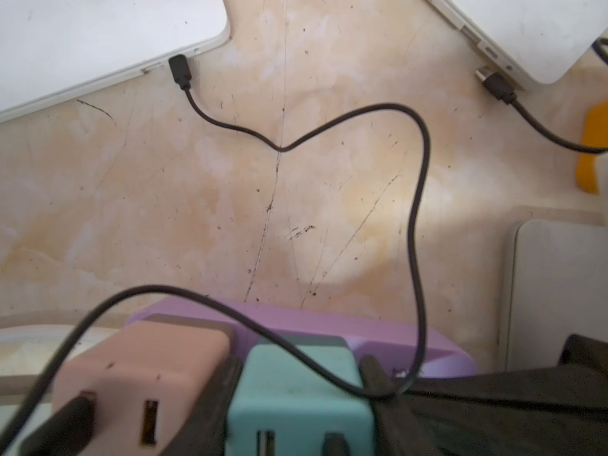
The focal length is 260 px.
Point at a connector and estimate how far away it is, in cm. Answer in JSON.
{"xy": [492, 78], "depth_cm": 14.1}
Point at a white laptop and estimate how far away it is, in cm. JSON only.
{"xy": [20, 53], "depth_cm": 13.9}
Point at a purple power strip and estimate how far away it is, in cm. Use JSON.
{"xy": [444, 353], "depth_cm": 11.7}
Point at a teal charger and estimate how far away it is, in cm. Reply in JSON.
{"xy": [288, 407], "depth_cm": 6.9}
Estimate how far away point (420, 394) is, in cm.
8.6
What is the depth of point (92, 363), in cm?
7.3
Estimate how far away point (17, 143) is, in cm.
15.1
